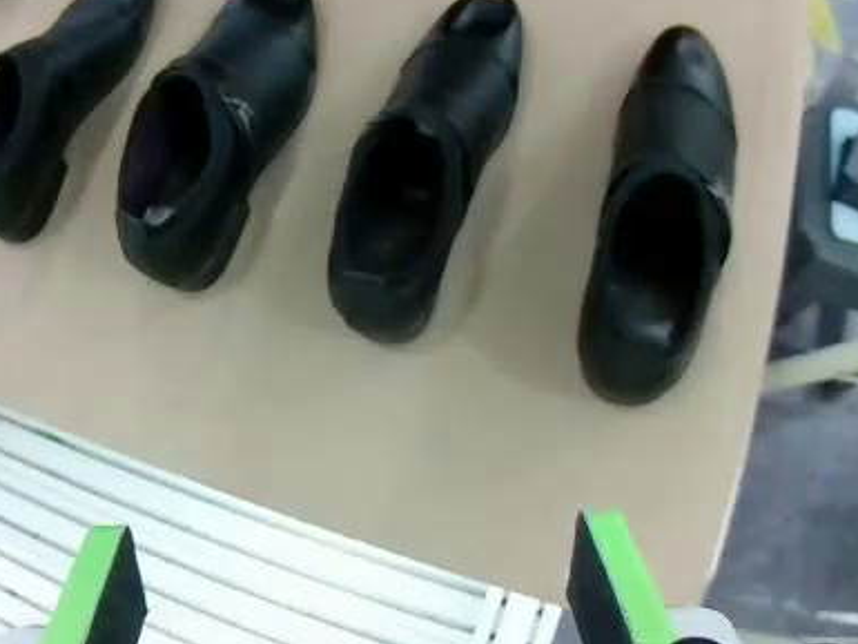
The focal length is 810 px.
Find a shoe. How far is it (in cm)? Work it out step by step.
Location: (420, 157)
Edges: (362, 134), (477, 181)
Size in pixels = sqrt((477 - 362)**2 + (181 - 134)**2) = 124 px
Actual size ~ 7.7 cm
Distance from the camera = focal length * actual size / size in pixels = 810 * 7.7 / 124 = 50.3 cm
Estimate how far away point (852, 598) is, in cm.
116.8
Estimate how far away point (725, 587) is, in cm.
121.9
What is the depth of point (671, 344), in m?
0.419
